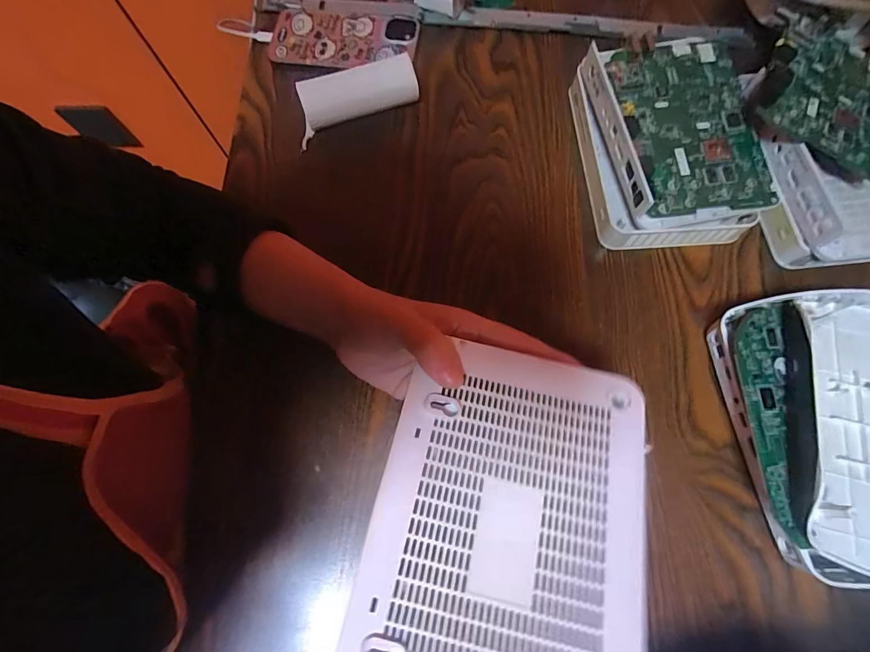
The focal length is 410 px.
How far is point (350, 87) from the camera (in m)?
0.36
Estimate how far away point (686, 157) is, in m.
0.32
